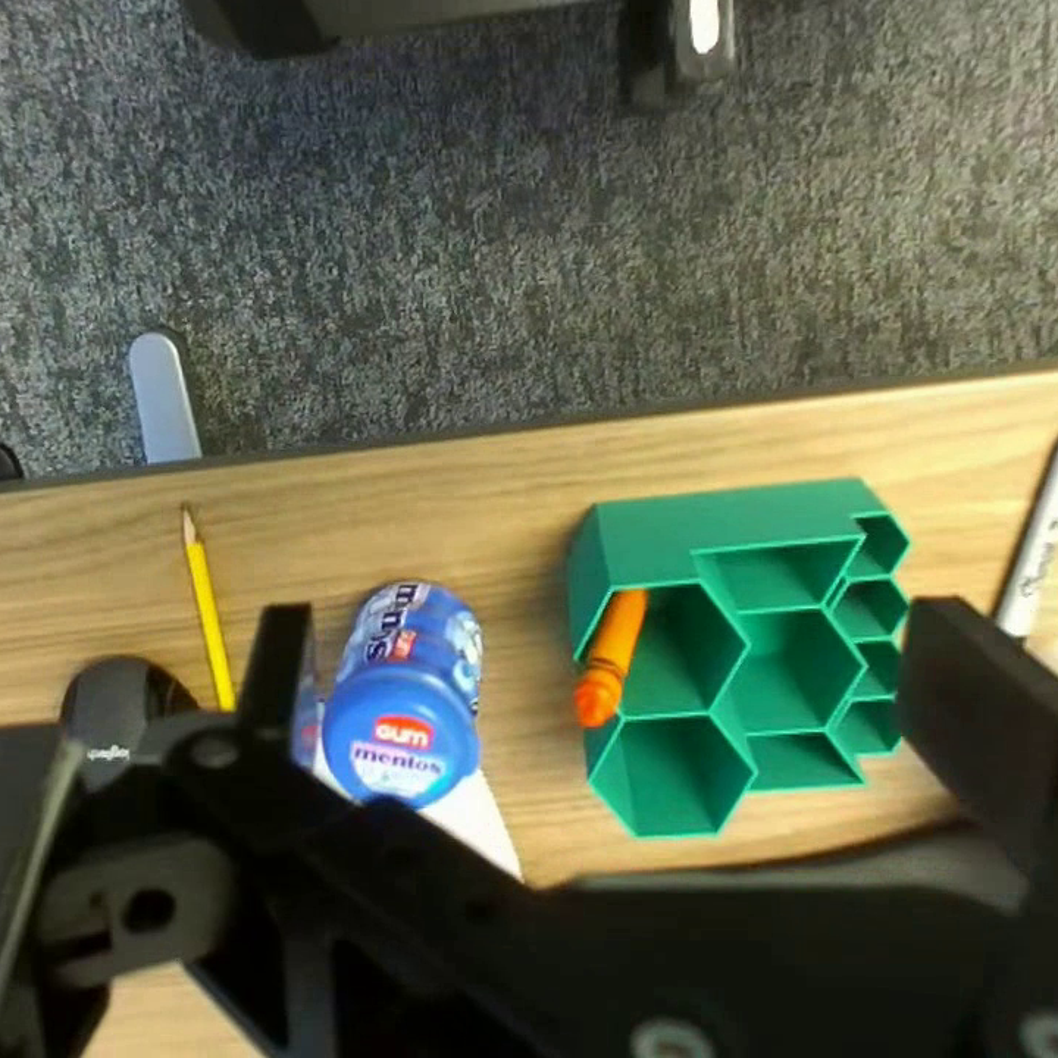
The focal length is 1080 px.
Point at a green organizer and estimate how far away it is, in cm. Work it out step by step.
Pixel: (728, 523)
Endpoints: (729, 491), (758, 792)
Apparent size = √((758 - 729)² + (792 - 491)²) = 302 px
Real size ≈ 11.8 cm
Depth = focal length × real size / apparent size = 1080 × 11.8 / 302 = 42.2 cm
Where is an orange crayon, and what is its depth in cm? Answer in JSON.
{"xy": [610, 659], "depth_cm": 37.5}
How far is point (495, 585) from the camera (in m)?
0.471
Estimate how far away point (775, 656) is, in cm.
45.6
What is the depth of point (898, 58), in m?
1.048
